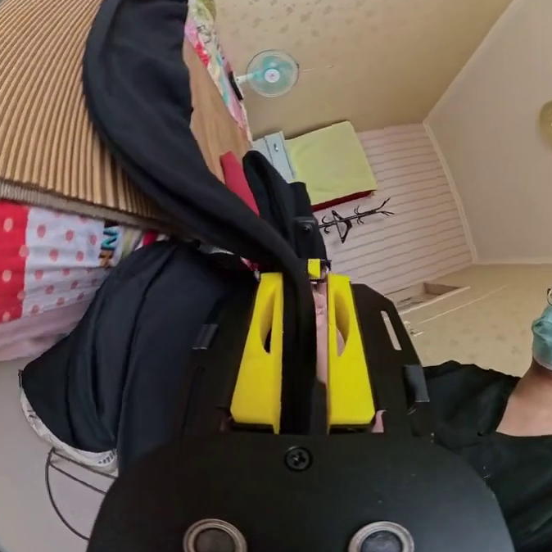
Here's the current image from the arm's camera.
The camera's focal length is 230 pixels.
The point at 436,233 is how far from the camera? Roughly 2926 mm from the viewpoint.
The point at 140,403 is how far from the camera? Roughly 218 mm from the viewpoint.
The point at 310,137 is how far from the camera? Roughly 2764 mm from the viewpoint.
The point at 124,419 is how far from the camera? Roughly 213 mm from the viewpoint.
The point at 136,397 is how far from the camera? Roughly 219 mm from the viewpoint.
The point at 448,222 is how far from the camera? Roughly 2882 mm from the viewpoint.
